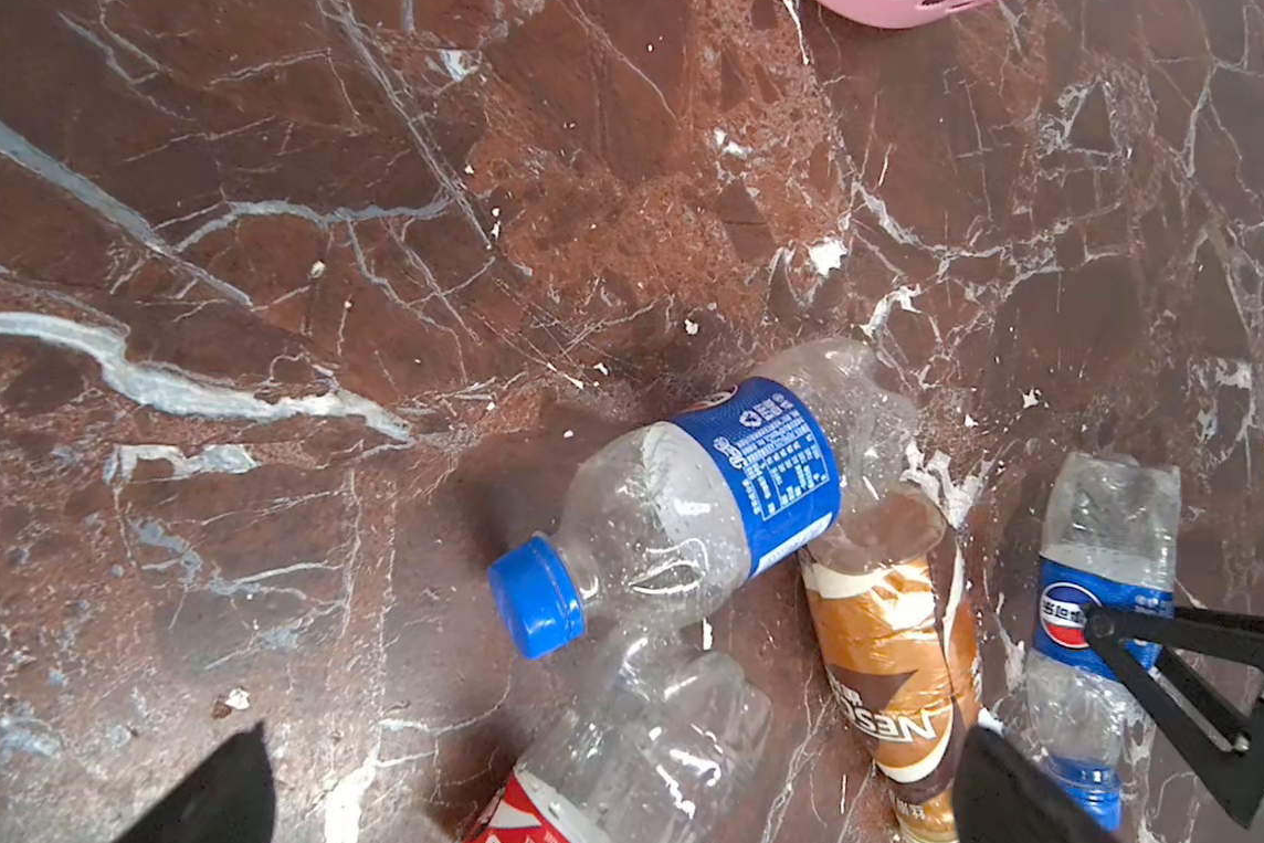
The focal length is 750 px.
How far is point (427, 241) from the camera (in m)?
0.243
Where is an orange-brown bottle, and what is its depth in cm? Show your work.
Location: (892, 611)
Edge pixels: (839, 702), (978, 665)
Size in pixels = √((978 − 839)² + (702 − 665)²) = 144 px
Physical size ≈ 5.2 cm
Depth = focal length × physical size ÷ size in pixels = 750 × 5.2 ÷ 144 = 27.1 cm
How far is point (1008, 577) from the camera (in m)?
0.384
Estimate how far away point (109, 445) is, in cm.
20.2
